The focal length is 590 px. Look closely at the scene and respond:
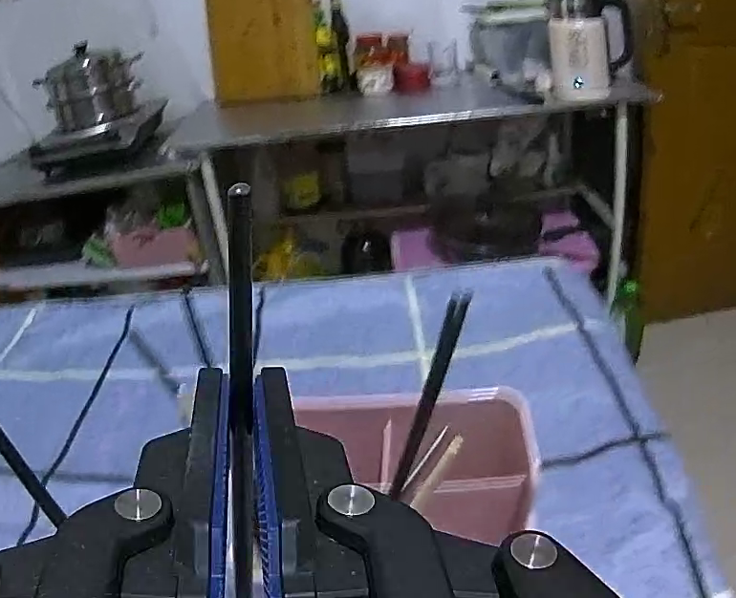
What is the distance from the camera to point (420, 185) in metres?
1.67

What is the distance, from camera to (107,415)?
517 millimetres

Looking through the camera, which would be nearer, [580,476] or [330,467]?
[330,467]

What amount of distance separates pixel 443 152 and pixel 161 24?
35.74 inches

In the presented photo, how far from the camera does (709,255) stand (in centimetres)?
156.0

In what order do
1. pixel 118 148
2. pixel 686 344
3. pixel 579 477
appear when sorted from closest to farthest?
pixel 579 477
pixel 118 148
pixel 686 344

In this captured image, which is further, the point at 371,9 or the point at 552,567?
the point at 371,9

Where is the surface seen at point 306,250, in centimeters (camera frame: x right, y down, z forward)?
(-18.6, -14.6, 177.5)

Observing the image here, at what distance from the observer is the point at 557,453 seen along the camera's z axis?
43.7 centimetres

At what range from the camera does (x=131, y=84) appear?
136.7cm

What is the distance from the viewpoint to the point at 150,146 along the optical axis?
1369 millimetres

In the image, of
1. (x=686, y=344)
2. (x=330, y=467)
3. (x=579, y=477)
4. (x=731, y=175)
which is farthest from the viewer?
(x=686, y=344)

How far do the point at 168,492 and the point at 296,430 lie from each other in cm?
2.6

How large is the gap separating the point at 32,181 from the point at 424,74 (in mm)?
1074

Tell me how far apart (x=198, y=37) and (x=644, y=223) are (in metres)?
1.37

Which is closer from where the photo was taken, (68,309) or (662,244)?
(68,309)

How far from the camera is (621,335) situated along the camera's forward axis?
58.54 inches

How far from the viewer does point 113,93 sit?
132.3cm

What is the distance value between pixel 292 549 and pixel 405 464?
0.19 meters

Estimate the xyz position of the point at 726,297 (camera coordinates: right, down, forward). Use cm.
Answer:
(117.0, 2.6, 164.1)

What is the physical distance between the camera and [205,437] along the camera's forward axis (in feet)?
0.32

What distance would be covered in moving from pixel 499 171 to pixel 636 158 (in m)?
0.40

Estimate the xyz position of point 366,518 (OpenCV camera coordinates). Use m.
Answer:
(0.001, 0.032, 0.084)
